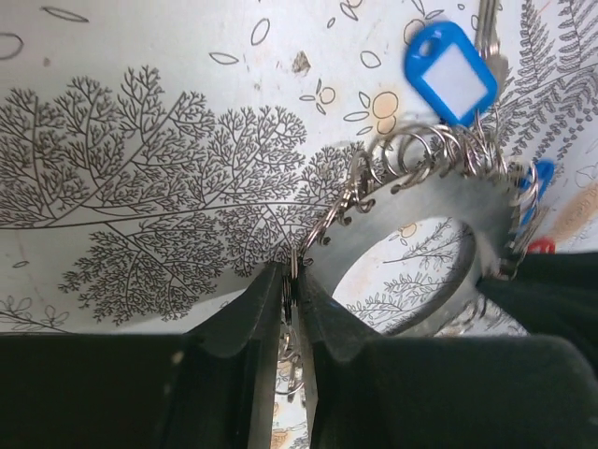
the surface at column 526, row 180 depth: 192 mm
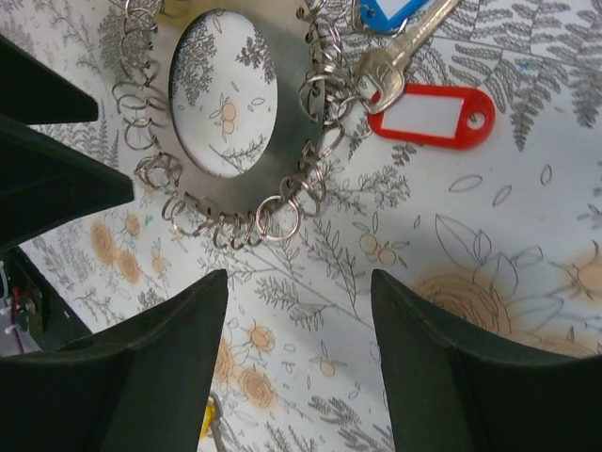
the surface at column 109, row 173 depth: 163 mm
